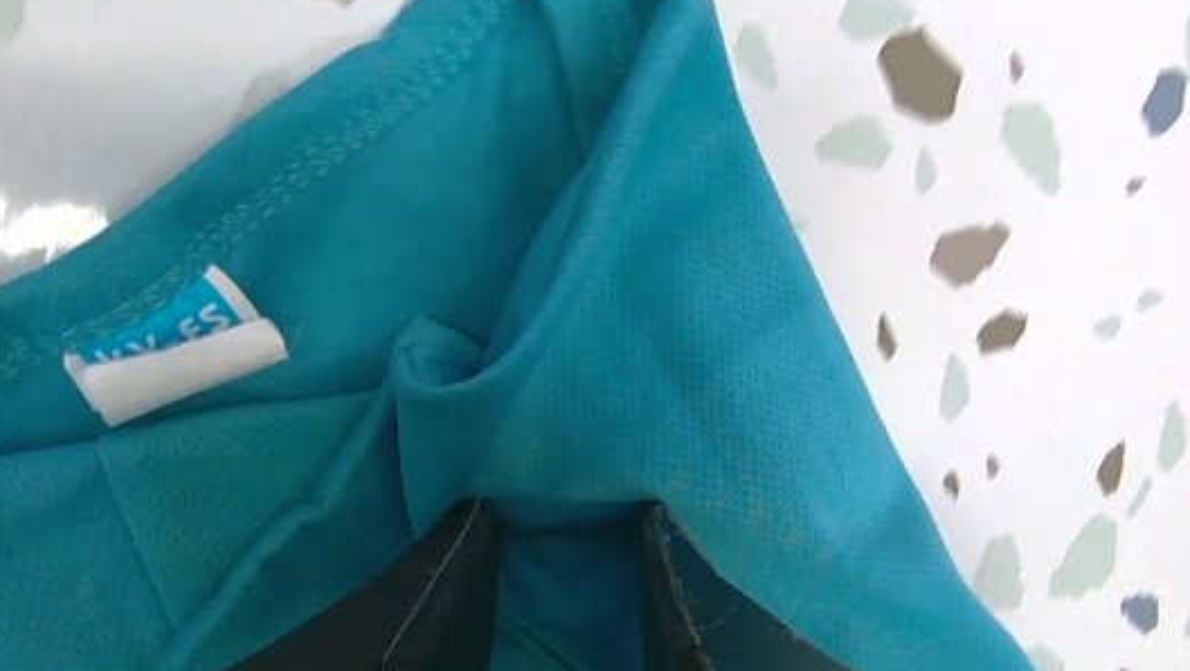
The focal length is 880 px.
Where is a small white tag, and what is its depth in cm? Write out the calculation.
Location: (201, 343)
Endpoints: (92, 406), (253, 310)
Size in the image = sqrt((253 - 92)^2 + (406 - 310)^2) = 187 px
Real size ≈ 2.5 cm
Depth = focal length * real size / size in the image = 880 * 2.5 / 187 = 11.8 cm
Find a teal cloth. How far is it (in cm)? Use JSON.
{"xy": [516, 242], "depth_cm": 14.5}
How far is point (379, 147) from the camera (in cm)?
13.4
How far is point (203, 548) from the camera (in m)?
0.131
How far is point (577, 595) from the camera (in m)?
0.149
